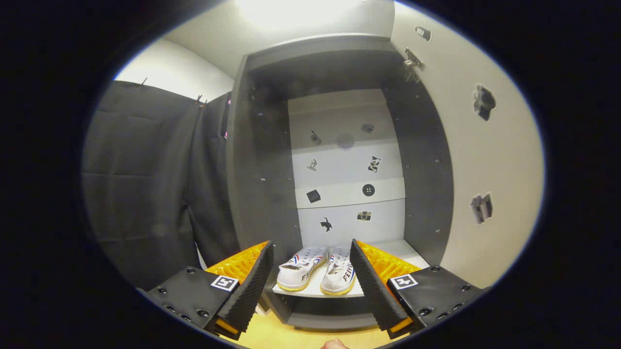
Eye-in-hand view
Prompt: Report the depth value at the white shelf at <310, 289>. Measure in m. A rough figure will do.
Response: From where the picture was taken, the white shelf at <310, 289> is about 0.25 m away.

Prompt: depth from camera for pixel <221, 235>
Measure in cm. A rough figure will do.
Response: Measured from the camera, pixel <221, 235> is 65 cm away.

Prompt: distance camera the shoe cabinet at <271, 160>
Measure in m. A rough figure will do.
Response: From the lens, the shoe cabinet at <271, 160> is about 0.36 m away.

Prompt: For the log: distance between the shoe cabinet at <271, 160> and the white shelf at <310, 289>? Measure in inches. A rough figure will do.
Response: The straight-line distance between the shoe cabinet at <271, 160> and the white shelf at <310, 289> is 13 in.

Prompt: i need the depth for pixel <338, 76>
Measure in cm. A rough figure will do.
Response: The estimated depth of pixel <338, 76> from the camera is 36 cm.

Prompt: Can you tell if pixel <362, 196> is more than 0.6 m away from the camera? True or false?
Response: false

